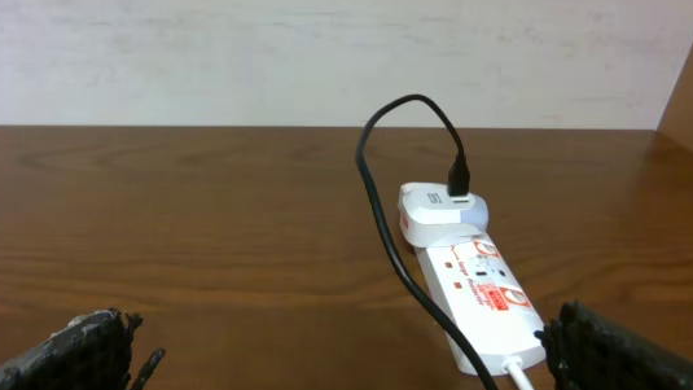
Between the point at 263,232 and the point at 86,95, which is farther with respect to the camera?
the point at 86,95

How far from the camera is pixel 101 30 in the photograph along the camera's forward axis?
51.9 centimetres

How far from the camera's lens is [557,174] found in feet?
1.705

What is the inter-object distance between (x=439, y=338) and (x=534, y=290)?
101mm

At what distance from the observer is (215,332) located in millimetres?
293

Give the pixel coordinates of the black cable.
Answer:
[377, 210]

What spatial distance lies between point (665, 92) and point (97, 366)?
80.0 cm

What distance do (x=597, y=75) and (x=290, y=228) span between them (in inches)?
20.50

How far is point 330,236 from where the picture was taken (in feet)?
1.290

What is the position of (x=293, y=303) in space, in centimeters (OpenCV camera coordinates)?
(-4.1, 8.3, 32.0)

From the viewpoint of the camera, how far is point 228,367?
0.270 meters

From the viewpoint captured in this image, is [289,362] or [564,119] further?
[564,119]

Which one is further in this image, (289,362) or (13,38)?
(13,38)

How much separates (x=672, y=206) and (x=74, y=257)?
1.989 feet

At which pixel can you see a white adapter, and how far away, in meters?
[439,205], 0.360 meters

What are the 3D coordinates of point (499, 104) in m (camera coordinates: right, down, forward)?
(0.228, -0.136, 0.635)

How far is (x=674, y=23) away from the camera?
1.951 ft

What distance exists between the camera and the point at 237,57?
0.559 meters

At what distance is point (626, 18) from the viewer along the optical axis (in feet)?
1.917
